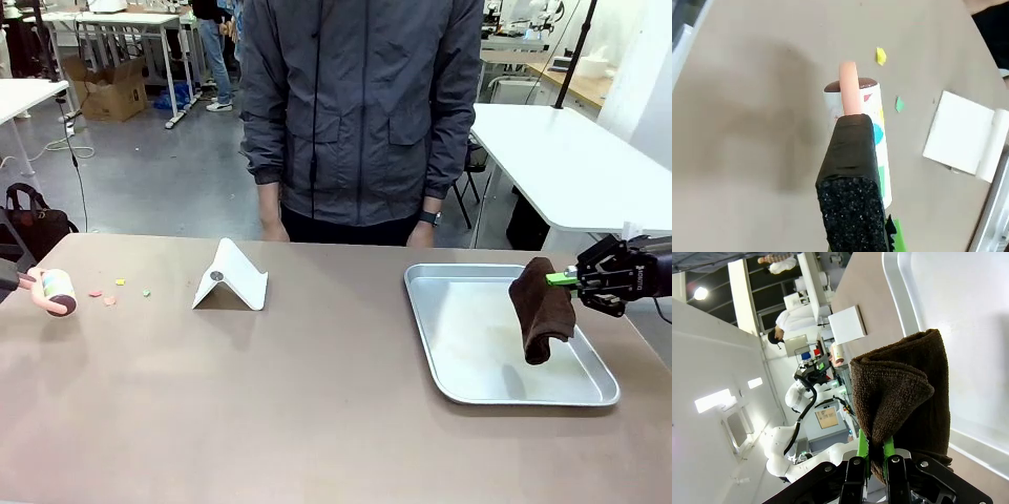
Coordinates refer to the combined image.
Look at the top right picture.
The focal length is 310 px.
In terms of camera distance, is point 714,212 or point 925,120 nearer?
point 714,212

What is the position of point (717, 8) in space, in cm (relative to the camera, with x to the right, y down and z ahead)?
(-8.6, -8.5, 20.3)

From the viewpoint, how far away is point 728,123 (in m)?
0.229

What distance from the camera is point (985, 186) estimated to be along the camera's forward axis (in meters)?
0.718

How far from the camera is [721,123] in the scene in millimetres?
225

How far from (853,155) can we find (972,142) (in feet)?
1.242

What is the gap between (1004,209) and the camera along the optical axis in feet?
3.168

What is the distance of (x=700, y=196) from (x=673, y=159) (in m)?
0.039

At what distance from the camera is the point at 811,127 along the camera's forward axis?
28.9 centimetres

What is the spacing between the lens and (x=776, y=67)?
25.0cm

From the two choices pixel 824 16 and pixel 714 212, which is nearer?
pixel 714 212

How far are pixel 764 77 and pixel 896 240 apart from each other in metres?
0.167

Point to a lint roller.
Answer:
(869, 123)

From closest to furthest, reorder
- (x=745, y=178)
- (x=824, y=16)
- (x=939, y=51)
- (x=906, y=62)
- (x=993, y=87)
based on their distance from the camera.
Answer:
(x=745, y=178), (x=824, y=16), (x=906, y=62), (x=939, y=51), (x=993, y=87)

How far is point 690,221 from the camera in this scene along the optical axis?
0.219 metres

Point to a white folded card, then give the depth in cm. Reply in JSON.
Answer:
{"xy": [963, 133], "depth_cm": 44.1}

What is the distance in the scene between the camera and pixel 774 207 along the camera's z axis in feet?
0.906

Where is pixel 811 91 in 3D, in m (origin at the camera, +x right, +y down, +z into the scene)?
(-0.026, -0.032, 0.281)

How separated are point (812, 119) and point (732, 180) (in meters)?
0.092
